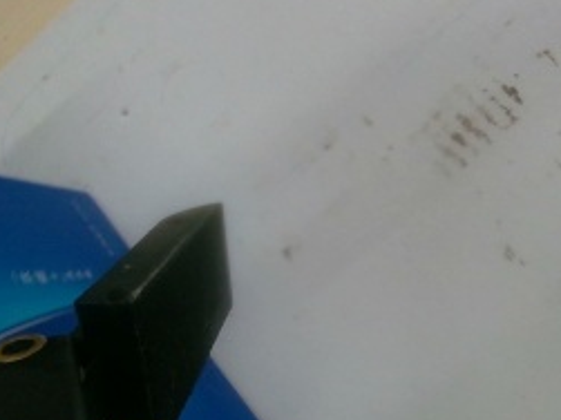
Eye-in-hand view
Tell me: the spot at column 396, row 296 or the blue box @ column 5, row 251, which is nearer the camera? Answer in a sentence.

The blue box @ column 5, row 251 is closer to the camera.

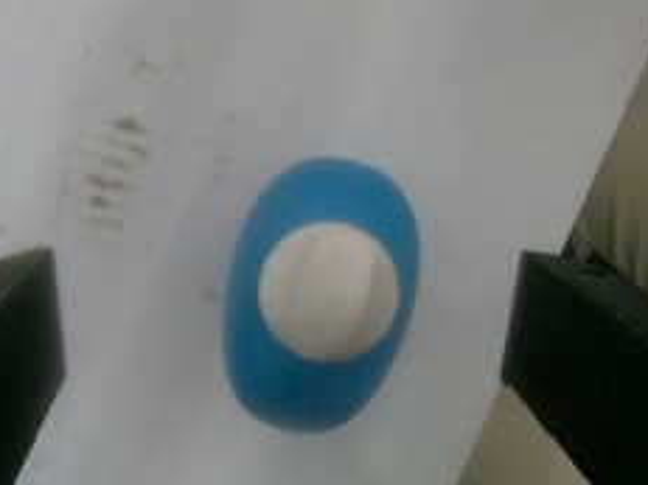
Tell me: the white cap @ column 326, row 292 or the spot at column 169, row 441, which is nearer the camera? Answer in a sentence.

The white cap @ column 326, row 292 is closer to the camera.

